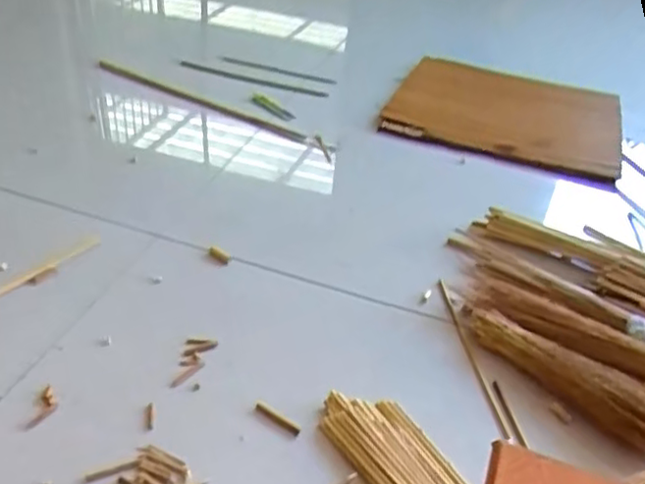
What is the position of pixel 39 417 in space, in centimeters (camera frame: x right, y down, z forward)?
(-31.4, 19.5, 75.0)

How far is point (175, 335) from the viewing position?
0.86 m

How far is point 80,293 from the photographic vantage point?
926 millimetres

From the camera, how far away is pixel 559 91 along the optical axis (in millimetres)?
1466

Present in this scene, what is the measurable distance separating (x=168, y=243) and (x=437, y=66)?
818 mm

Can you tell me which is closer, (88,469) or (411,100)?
(88,469)

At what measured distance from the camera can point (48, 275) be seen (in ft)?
3.04

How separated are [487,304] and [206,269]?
39.7 cm

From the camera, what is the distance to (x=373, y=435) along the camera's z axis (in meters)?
0.75

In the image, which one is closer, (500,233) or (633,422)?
(633,422)

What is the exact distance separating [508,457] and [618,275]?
0.60 metres

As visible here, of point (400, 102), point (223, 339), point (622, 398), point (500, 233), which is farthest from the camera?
point (400, 102)

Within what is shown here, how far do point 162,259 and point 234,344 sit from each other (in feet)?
0.62

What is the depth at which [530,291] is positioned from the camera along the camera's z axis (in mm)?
957

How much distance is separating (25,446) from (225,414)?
21.4cm

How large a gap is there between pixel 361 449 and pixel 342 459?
0.02 meters

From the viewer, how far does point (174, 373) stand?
81.4 cm

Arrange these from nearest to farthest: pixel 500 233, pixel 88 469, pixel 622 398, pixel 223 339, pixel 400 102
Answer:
pixel 88 469
pixel 622 398
pixel 223 339
pixel 500 233
pixel 400 102

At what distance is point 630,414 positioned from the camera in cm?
77.9

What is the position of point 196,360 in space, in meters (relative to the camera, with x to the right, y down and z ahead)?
(-0.156, 0.148, 0.838)

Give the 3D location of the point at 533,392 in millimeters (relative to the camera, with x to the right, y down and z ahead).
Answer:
(267, 190, 852)

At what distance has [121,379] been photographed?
803 millimetres

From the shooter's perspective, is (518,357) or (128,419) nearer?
(128,419)
